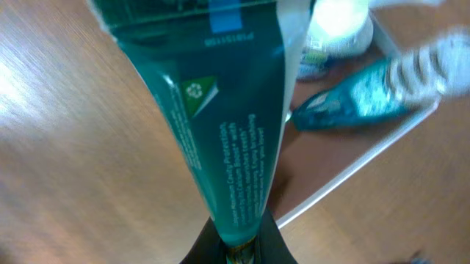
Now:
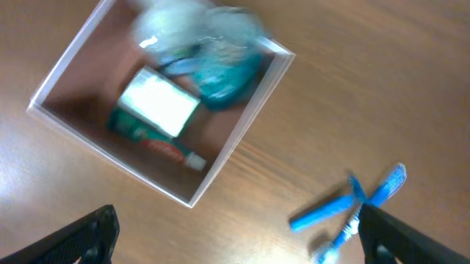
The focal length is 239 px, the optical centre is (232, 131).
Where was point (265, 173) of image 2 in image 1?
[325, 215]
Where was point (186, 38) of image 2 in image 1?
[334, 46]
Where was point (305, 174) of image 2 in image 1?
[368, 232]
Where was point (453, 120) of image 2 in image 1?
out of view
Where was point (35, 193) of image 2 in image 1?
[77, 146]
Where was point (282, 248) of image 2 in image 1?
out of view
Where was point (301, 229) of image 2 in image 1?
out of view
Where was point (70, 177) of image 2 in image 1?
[119, 142]
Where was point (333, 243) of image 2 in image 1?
out of view
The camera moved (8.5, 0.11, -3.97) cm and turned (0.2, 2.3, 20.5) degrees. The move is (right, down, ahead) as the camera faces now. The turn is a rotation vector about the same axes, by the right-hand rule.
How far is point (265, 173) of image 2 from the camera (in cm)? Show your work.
Match in image 1: (325, 215)
Lens distortion: small
Without the rotation = (325, 215) rotated by (-0.2, -2.3, -20.5) degrees = (338, 179)
Disparity in x = 338 − 265 = 73 px
Pixels from centre = 338 − 232 = 106 px
Depth = (focal length × move right − pixels from centre × move ahead) ÷ disparity = (239 × 8.5 − 106 × (-3.97)) ÷ 73 = (2031.5 − (-420.82)) ÷ 73 = 2452.32 ÷ 73 = 33.6 cm
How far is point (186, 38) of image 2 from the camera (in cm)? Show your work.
Match in image 1: (334, 46)
Lens distortion: small
Without the rotation = (334, 46) rotated by (-0.2, -2.3, -20.5) degrees = (288, 20)
Disparity in x = 288 − 186 = 102 px
Pixels from centre = 288 − 232 = 56 px
Depth = (focal length × move right − pixels from centre × move ahead) ÷ disparity = (239 × 8.5 − 56 × (-3.97)) ÷ 102 = (2031.5 − (-222.32)) ÷ 102 = 2253.82 ÷ 102 = 22.1 cm
